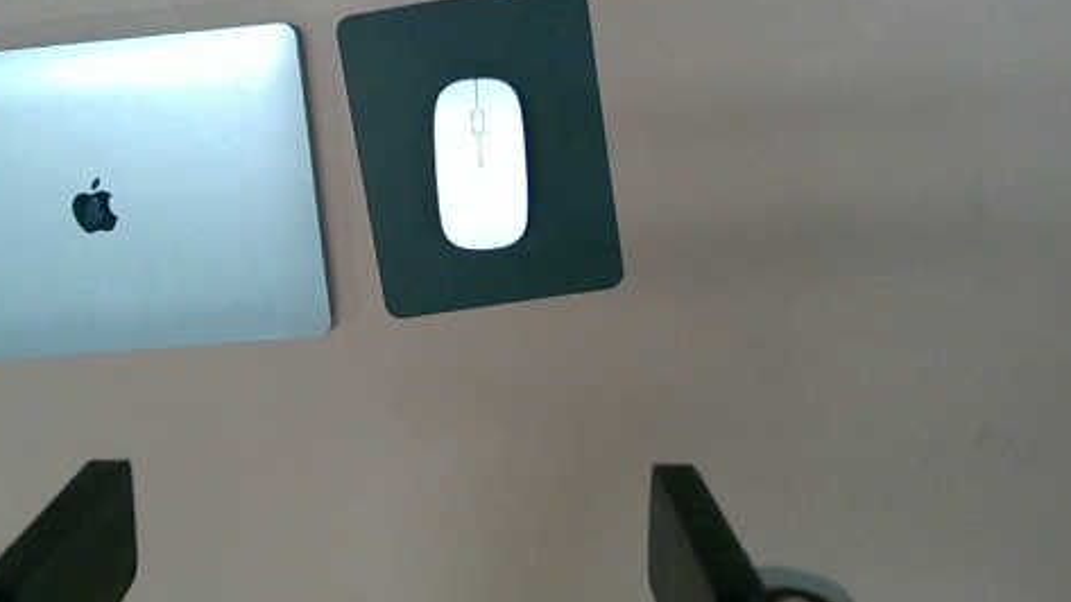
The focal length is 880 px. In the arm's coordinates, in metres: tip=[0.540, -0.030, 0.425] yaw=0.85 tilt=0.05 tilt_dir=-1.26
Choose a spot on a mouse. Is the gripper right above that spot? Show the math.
Mouse: pixel (481, 177)
Going straight down, the gripper lands at: (448, 188)
Gap right in the image ≈ 0.020 m
Gap up in the image ≈ 0.007 m
Image right, in the arm's axes = (cos(yaw), sin(yaw)) = (cos(0.85), sin(0.85)) = (0.660, 0.751)
Image up, in the arm's axes = (-sin(yaw), cos(yaw)) = (-0.751, 0.660)
Move = gap right × image right + gap up × image up = 0.020 × (0.660, 0.751) + 0.007 × (-0.751, 0.660) = (0.008, 0.020) m
New position = tip + move = (0.540, -0.030) + (0.008, 0.020) = (0.548, -0.010) m
Distance to move = √(0.008² + 0.020²) = 0.022 m
Lined up (within 0.02 m)? 0.022 ≥ 0.02, so no
